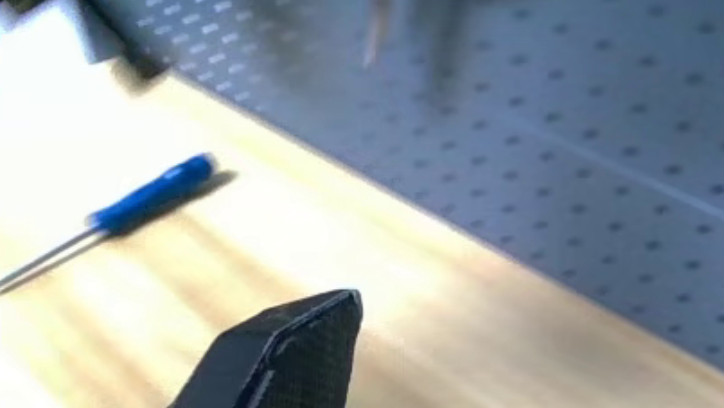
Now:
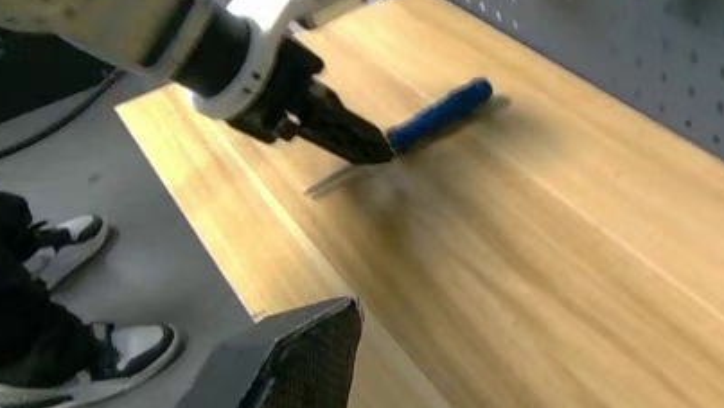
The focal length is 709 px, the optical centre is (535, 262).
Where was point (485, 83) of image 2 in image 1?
[211, 158]
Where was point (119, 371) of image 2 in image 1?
out of view
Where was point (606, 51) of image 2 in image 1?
[336, 126]
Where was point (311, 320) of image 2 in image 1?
on the gripper
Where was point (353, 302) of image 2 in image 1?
on the gripper
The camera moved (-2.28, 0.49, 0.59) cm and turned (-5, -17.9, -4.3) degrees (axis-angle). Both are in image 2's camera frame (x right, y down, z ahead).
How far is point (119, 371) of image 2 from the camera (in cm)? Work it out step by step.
Match in image 1: out of view, so can't triangulate
Depth by eye ≈ 121.9 cm
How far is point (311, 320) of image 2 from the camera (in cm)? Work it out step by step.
Match in image 1: it moves with the camera, so can't triangulate
Depth by eye ≈ 8.6 cm
